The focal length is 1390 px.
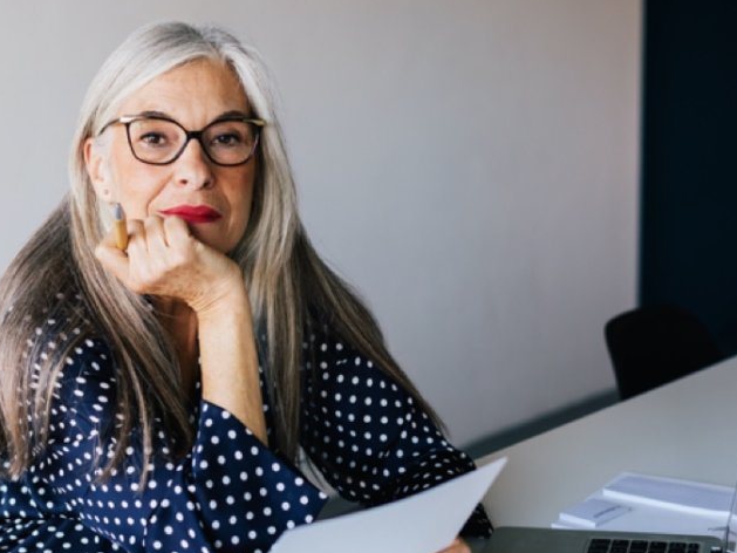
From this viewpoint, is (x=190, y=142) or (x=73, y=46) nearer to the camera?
(x=190, y=142)

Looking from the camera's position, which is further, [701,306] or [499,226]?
[701,306]

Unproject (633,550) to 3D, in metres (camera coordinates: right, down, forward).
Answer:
(0.30, 0.31, 1.57)

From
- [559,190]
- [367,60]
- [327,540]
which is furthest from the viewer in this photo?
[559,190]

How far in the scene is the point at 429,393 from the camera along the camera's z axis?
4327 millimetres

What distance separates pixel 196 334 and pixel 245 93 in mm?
324

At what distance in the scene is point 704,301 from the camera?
589cm

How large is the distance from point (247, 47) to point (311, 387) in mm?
475

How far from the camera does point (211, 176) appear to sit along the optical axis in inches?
67.7

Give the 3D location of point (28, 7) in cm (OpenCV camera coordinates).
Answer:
(-75, -59, 304)

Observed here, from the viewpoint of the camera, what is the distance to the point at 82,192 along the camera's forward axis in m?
1.76

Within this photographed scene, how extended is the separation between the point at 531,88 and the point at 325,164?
104 cm

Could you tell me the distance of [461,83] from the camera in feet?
14.1

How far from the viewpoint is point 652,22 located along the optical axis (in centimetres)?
539

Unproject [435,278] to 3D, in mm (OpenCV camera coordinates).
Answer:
(205, 5, 4282)

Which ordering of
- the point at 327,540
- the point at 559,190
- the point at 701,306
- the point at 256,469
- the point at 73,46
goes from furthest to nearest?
the point at 701,306 > the point at 559,190 > the point at 73,46 > the point at 256,469 > the point at 327,540

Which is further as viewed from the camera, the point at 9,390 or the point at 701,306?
the point at 701,306

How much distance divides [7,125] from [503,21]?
75.2 inches

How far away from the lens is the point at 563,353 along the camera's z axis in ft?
16.2

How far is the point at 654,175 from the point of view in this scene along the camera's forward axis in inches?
218

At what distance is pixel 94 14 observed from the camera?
318 cm

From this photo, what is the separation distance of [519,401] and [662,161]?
4.51 ft

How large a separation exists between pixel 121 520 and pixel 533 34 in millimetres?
3308
